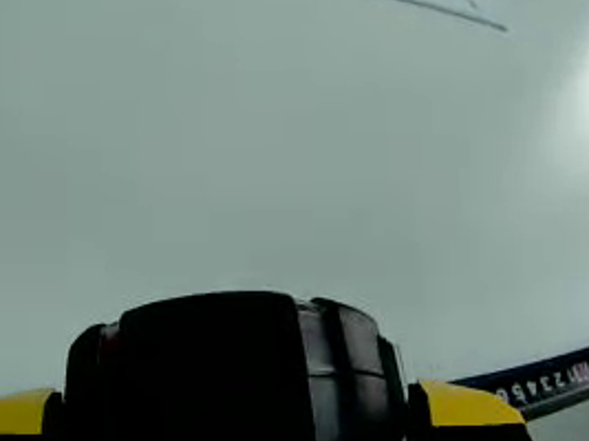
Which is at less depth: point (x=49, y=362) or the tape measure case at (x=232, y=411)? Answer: tape measure case at (x=232, y=411)
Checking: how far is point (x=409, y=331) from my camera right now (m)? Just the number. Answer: 0.198
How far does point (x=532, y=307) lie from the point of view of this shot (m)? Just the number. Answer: 0.227
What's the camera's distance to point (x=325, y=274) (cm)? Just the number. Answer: 20.2
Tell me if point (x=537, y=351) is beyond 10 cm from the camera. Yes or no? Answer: yes
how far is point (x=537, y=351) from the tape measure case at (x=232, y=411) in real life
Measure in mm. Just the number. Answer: 191
